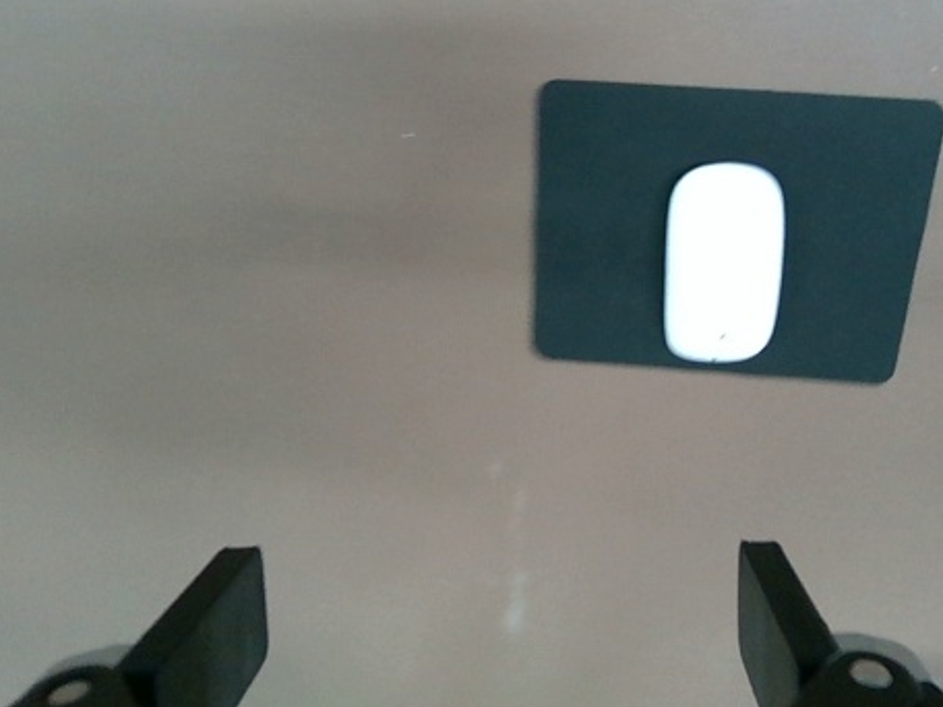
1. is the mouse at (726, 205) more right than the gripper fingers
Yes.
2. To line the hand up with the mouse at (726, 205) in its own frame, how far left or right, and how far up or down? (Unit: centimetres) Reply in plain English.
The sideways and vertical offset from the gripper's axis to the mouse at (726, 205) is 9.9 centimetres right and 6.5 centimetres up.
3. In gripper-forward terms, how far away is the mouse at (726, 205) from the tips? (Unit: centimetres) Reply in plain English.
Only counting the approach direction, the mouse at (726, 205) is forward of the fingertip plane by 26.5 centimetres.
